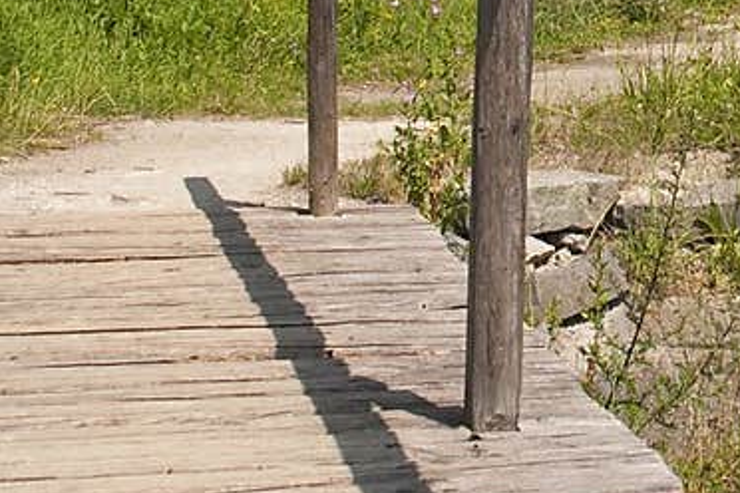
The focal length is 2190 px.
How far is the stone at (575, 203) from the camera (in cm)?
787.1
